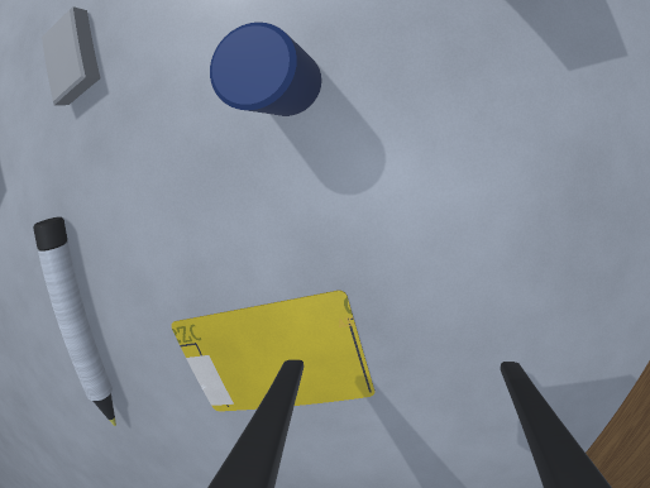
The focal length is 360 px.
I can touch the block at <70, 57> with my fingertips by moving 136 millimeters left, 117 millimeters up and 29 millimeters forward.
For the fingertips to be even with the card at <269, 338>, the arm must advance 33 millimeters.
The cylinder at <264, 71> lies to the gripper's left.
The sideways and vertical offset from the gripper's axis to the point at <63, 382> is 219 millimeters left and 64 millimeters down.
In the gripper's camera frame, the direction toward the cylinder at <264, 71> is up.
